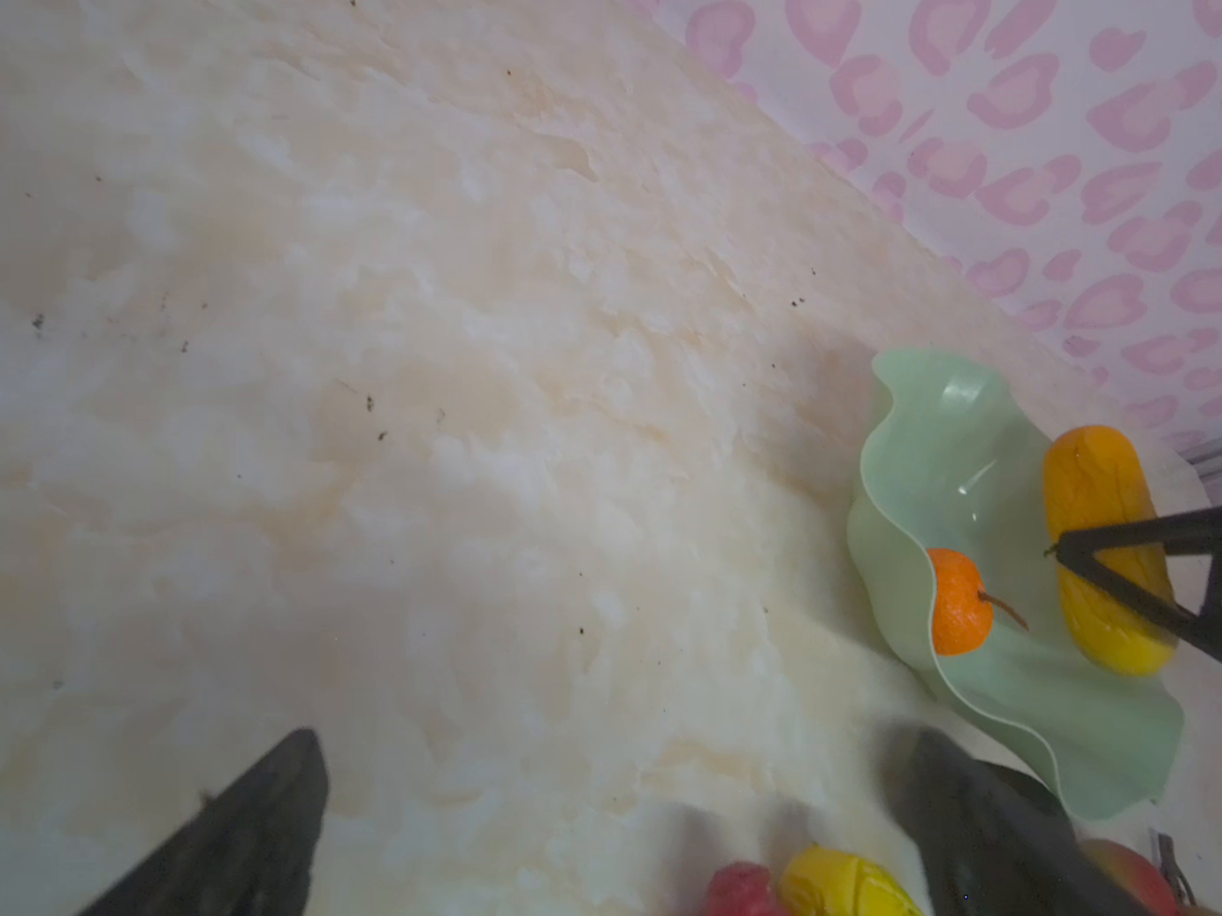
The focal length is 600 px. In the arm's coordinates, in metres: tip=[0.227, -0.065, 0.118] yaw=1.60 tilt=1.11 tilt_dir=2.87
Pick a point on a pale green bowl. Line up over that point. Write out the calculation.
Pale green bowl: at (953, 450)
Where the gripper would land: (409, 799)
Offset right in the picture ≈ 0.302 m
Offset up in the picture ≈ 0.180 m
Picture right, in the arm's axes = (cos(yaw), sin(yaw)) = (cos(1.60), sin(1.60)) = (-0.029, 1.000)
Picture up, in the arm's axes = (-sin(yaw), cos(yaw)) = (-1.000, -0.029)
Move = offset right * picture right + offset up * picture up = 0.302 * (-0.029, 1.000) + 0.180 * (-1.000, -0.029) = (-0.189, 0.297) m
Target = tip + move = (0.227, -0.065) + (-0.189, 0.297) = (0.038, 0.232) m
Length of the move = sqrt((-0.189)^2 + 0.297^2) = 0.352 m
Lined up already (within 0.02 m)? 0.352 >= 0.02, so no
